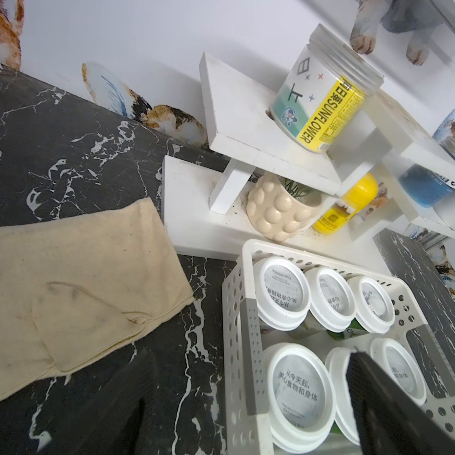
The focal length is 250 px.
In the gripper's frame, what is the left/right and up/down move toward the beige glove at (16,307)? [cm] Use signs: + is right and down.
(-17.9, 5.1)
